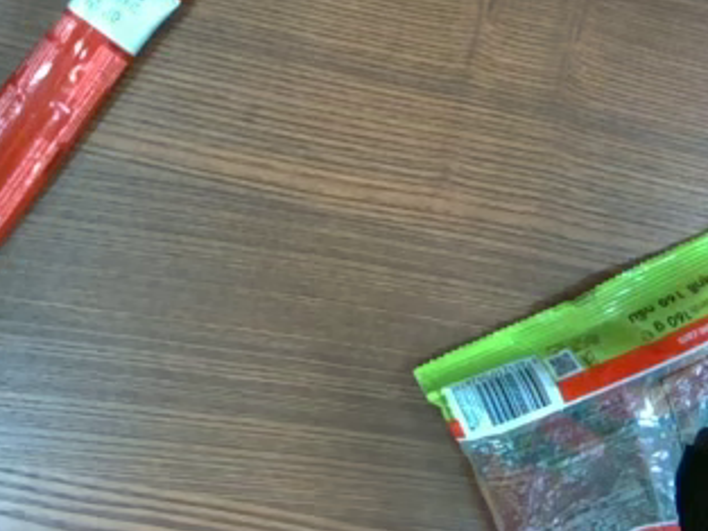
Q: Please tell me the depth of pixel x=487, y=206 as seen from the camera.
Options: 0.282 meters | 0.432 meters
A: 0.282 meters
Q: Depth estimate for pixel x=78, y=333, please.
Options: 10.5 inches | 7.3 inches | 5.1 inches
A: 10.5 inches
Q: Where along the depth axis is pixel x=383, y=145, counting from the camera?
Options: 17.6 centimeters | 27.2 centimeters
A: 27.2 centimeters
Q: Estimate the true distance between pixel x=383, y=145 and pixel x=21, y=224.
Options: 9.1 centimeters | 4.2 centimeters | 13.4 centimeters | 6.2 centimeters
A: 13.4 centimeters
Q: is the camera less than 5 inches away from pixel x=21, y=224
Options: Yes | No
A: No
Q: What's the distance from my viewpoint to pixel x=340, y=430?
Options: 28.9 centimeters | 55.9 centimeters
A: 28.9 centimeters
